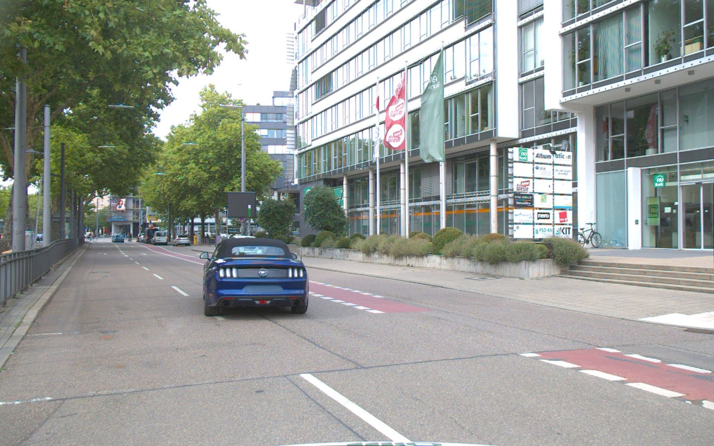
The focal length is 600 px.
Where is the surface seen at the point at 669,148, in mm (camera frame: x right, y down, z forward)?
(13369, -2934, 26191)

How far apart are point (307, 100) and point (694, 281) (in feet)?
169

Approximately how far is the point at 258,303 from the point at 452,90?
3052 centimetres

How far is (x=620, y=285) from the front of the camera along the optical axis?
16.7m

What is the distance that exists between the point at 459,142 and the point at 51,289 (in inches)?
1022

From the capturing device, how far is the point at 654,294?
48.0 ft

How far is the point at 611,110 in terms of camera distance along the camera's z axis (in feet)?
99.7

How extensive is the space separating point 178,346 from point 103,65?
27.3ft

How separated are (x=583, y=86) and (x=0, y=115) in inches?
1174

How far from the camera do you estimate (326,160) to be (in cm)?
5798

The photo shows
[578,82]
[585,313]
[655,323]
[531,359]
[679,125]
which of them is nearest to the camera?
[531,359]

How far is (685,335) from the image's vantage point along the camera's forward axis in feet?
31.6

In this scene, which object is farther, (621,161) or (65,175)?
(65,175)

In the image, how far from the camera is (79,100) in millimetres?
34000

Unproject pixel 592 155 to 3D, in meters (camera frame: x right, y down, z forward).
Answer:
(11.16, -2.96, 29.21)

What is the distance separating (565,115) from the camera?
31940 millimetres

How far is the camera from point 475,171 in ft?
136

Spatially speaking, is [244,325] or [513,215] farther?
[513,215]

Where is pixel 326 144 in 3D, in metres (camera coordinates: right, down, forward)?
(-3.44, -6.79, 57.31)

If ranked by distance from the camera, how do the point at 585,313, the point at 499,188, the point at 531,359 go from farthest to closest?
the point at 499,188
the point at 585,313
the point at 531,359

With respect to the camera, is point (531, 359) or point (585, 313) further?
point (585, 313)

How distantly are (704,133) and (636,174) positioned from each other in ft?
10.9

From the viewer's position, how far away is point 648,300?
1375 centimetres
